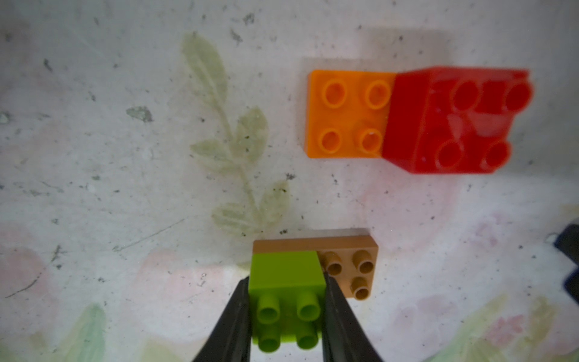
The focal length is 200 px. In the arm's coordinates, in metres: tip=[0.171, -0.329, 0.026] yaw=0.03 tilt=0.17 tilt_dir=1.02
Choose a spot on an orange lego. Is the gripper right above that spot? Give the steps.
Orange lego: at (348, 97)
Going straight down, the gripper lands at: (285, 291)
Offset right in the image ~ 0.025 m
Offset up in the image ~ 0.080 m
Image right, in the arm's axes = (cos(yaw), sin(yaw)) = (cos(0.03), sin(0.03)) = (1.000, 0.030)
Image up, in the arm's axes = (-sin(yaw), cos(yaw)) = (-0.030, 1.000)
Move = offset right * image right + offset up * image up = 0.025 * (1.000, 0.030) + 0.080 * (-0.030, 1.000) = (0.023, 0.081) m
Target = tip + move = (0.171, -0.329) + (0.023, 0.081) = (0.194, -0.248) m
Distance to move = sqrt(0.023**2 + 0.081**2) = 0.084 m
Lined up (within 0.02 m)? 0.084 >= 0.02, so no
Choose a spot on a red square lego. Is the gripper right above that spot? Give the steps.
Red square lego: at (455, 108)
Going straight down, the gripper lands at: (285, 291)
Offset right in the image ~ 0.048 m
Offset up in the image ~ 0.077 m
Image right, in the arm's axes = (cos(yaw), sin(yaw)) = (cos(0.03), sin(0.03)) = (1.000, 0.030)
Image up, in the arm's axes = (-sin(yaw), cos(yaw)) = (-0.030, 1.000)
Move = offset right * image right + offset up * image up = 0.048 * (1.000, 0.030) + 0.077 * (-0.030, 1.000) = (0.046, 0.078) m
Target = tip + move = (0.171, -0.329) + (0.046, 0.078) = (0.217, -0.251) m
Distance to move = sqrt(0.046**2 + 0.078**2) = 0.091 m
Lined up (within 0.02 m)? 0.091 >= 0.02, so no
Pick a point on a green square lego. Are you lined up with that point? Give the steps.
Green square lego: at (286, 289)
Going straight down, the gripper lands at: (285, 291)
Offset right in the image ~ 0.000 m
Offset up in the image ~ 0.012 m
Image right, in the arm's axes = (cos(yaw), sin(yaw)) = (cos(0.03), sin(0.03)) = (1.000, 0.030)
Image up, in the arm's axes = (-sin(yaw), cos(yaw)) = (-0.030, 1.000)
Move = offset right * image right + offset up * image up = 0.000 * (1.000, 0.030) + 0.012 * (-0.030, 1.000) = (0.000, 0.012) m
Target = tip + move = (0.171, -0.329) + (0.000, 0.012) = (0.171, -0.317) m
Distance to move = sqrt(0.000**2 + 0.012**2) = 0.012 m
Lined up (within 0.02 m)? 0.012 < 0.02, so yes
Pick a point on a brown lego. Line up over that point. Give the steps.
Brown lego: at (346, 254)
Going straight down, the gripper lands at: (285, 291)
Offset right in the image ~ 0.032 m
Offset up in the image ~ 0.010 m
Image right, in the arm's axes = (cos(yaw), sin(yaw)) = (cos(0.03), sin(0.03)) = (1.000, 0.030)
Image up, in the arm's axes = (-sin(yaw), cos(yaw)) = (-0.030, 1.000)
Move = offset right * image right + offset up * image up = 0.032 * (1.000, 0.030) + 0.010 * (-0.030, 1.000) = (0.032, 0.011) m
Target = tip + move = (0.171, -0.329) + (0.032, 0.011) = (0.203, -0.318) m
Distance to move = sqrt(0.032**2 + 0.011**2) = 0.034 m
Lined up to begin with (within 0.02 m)? 0.034 >= 0.02, so no
